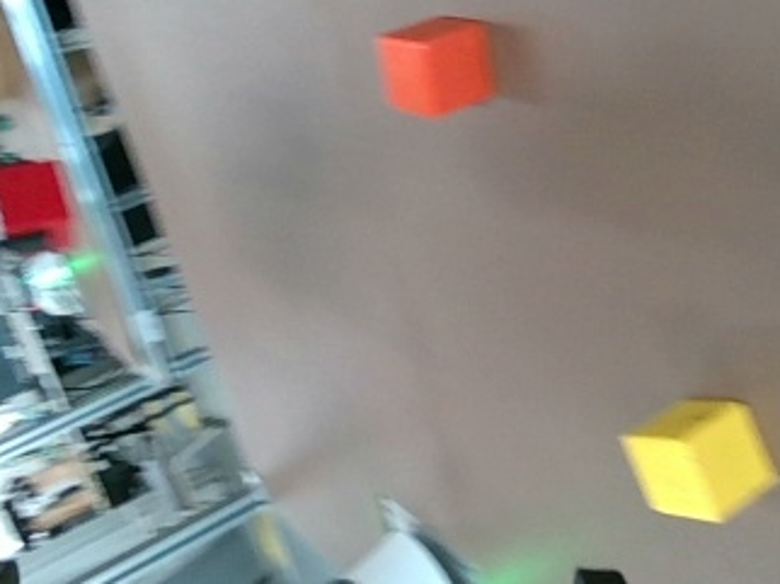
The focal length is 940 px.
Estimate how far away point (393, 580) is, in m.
0.974
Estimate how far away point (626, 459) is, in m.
0.620
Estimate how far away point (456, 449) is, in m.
0.851
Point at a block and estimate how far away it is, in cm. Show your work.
Position in the image: (696, 459)
Endpoints: (642, 492), (759, 433)
Size in pixels = √((759 - 642)² + (492 - 433)²) = 131 px
Real size ≈ 7.1 cm
Distance = focal length · real size / size in pixels = 940 · 7.1 / 131 = 50.9 cm
